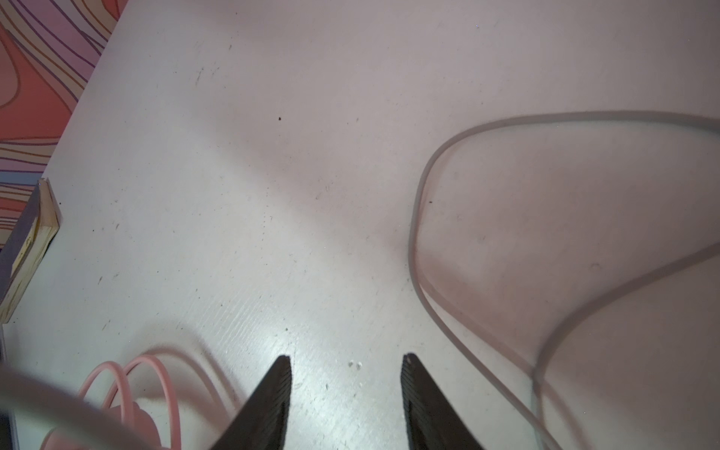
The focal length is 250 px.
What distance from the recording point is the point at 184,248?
0.828ft

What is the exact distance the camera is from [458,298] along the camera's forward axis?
142 mm

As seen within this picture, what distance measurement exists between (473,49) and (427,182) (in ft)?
0.286

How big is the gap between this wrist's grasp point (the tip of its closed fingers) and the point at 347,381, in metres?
0.079

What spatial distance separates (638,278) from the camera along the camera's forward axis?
0.371 feet

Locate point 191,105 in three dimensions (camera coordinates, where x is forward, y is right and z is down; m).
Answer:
(0.292, -0.177, -0.128)

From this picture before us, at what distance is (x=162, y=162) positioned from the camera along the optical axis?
29.6 cm

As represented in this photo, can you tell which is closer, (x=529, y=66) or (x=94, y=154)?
(x=529, y=66)

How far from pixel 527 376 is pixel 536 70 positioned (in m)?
0.156

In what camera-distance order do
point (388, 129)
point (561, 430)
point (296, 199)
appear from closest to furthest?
point (561, 430)
point (388, 129)
point (296, 199)

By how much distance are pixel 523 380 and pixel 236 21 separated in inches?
15.26

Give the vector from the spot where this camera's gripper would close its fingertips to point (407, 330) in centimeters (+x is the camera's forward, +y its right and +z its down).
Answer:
(5.6, 3.8, 0.9)

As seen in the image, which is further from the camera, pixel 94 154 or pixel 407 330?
pixel 94 154

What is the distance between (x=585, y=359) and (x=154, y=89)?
483 mm

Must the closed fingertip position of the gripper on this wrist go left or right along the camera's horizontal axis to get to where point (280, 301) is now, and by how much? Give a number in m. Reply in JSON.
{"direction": "left", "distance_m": 0.048}

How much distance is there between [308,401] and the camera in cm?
16.9

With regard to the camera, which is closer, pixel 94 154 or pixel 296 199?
pixel 296 199

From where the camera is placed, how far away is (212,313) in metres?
0.220

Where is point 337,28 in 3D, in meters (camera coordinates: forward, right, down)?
(0.217, -0.006, -0.158)

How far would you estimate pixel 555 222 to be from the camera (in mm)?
129

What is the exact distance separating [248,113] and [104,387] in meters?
0.312

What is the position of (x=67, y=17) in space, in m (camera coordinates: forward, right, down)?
(0.435, -0.478, -0.335)

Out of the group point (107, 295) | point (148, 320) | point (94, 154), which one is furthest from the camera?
point (94, 154)

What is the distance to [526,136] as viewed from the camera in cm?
14.2

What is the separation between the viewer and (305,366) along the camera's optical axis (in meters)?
0.174

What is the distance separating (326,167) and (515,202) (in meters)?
0.126

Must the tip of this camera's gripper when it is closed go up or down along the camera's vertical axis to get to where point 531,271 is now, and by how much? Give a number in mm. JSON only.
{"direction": "up", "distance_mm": 28}
